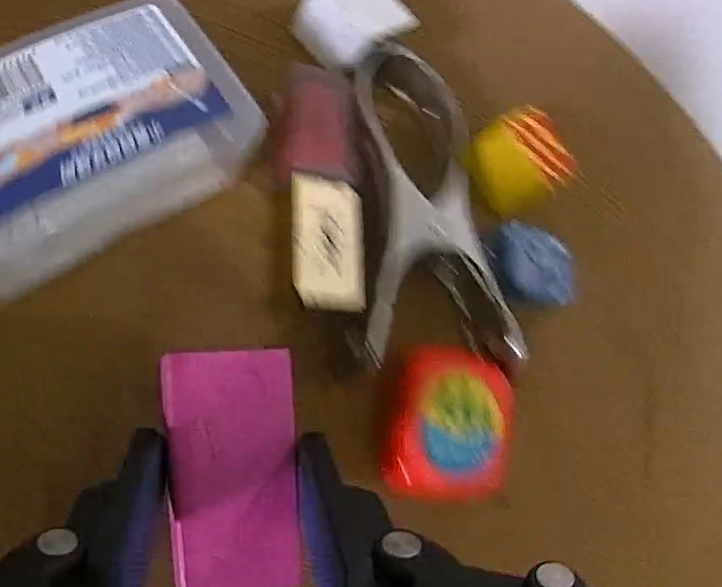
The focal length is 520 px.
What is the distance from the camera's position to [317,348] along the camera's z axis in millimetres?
159

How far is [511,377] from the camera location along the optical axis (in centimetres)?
19.1

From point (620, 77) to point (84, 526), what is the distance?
0.407 metres

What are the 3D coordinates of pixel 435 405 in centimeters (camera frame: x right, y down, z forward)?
(2.4, 3.4, 15.5)

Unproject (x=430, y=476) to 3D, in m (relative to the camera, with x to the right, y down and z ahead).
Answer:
(0.023, 0.055, 0.150)

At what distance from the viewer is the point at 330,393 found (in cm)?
15.8

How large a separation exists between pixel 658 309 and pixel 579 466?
0.395 ft

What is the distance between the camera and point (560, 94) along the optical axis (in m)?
0.272

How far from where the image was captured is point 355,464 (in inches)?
6.17

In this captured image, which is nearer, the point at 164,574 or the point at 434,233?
the point at 164,574

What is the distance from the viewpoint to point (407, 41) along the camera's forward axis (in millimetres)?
219

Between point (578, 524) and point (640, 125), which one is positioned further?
point (640, 125)

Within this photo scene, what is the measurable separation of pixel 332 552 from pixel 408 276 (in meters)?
0.120

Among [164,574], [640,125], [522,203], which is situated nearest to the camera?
[164,574]

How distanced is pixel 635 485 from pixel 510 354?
0.386ft

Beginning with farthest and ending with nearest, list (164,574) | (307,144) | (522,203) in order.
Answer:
(522,203) > (307,144) > (164,574)

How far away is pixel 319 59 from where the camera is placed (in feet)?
0.614

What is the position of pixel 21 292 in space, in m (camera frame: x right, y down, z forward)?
(-0.093, -0.001, 0.120)

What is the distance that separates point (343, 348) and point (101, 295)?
0.250 feet

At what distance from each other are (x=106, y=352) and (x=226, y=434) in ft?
0.155

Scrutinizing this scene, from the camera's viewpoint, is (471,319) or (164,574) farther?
(471,319)

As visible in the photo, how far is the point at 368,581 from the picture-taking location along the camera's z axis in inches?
2.74

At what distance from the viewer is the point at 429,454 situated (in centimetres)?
15.1
